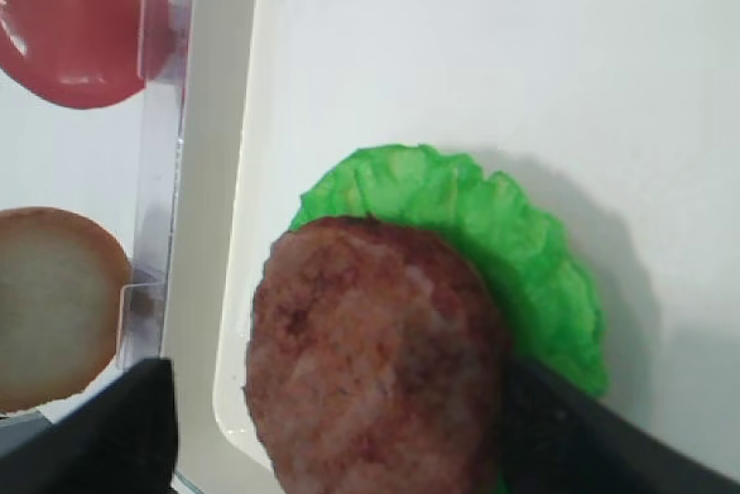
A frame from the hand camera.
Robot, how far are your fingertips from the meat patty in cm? Approximately 4.2cm.
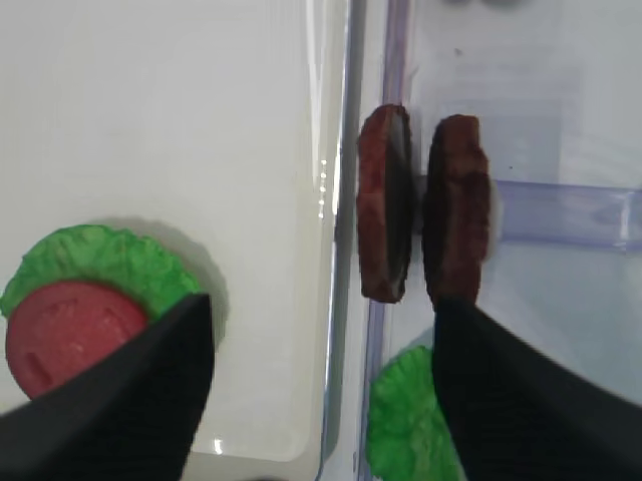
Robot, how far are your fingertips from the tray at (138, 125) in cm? Approximately 21.3cm.
